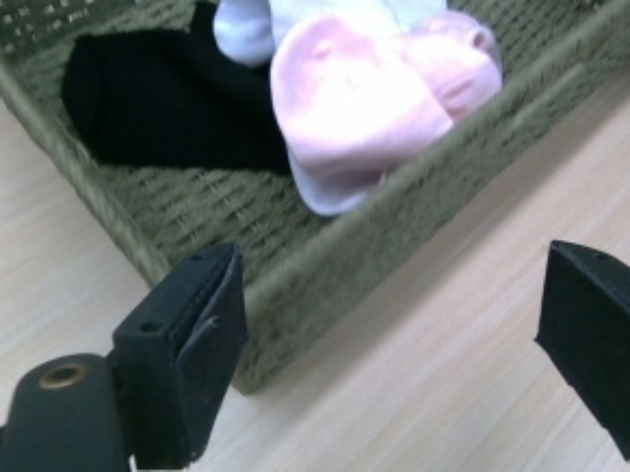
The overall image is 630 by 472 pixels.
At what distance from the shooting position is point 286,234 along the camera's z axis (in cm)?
26.1

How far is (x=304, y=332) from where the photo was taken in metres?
0.203

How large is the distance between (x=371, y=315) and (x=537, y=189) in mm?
138

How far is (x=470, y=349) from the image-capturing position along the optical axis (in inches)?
9.69

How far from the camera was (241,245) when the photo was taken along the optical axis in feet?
0.841

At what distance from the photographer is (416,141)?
0.225 m

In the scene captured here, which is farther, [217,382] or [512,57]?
[512,57]

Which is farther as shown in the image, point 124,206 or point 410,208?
point 124,206

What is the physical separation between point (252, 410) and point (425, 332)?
9.8cm

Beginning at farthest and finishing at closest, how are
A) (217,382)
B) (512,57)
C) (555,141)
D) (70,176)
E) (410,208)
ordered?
1. (512,57)
2. (555,141)
3. (410,208)
4. (70,176)
5. (217,382)

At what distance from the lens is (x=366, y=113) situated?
0.227 m

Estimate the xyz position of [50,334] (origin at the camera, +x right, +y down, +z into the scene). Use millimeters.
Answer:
(-129, 48, 238)

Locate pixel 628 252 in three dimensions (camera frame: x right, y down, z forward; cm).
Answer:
(19.4, 1.0, 27.6)

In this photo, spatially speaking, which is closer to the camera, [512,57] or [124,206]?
[124,206]

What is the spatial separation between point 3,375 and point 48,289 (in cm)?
4.4

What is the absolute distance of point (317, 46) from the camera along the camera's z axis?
0.246 metres

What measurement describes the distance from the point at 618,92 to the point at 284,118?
26.3 cm

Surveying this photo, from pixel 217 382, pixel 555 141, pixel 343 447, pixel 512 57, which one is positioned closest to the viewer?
pixel 217 382

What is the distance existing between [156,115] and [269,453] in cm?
19.0

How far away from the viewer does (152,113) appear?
0.893 feet

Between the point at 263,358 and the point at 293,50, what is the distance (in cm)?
15.0

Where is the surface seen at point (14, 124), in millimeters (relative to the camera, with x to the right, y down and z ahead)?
(-172, -64, 283)

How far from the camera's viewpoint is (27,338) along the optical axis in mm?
237
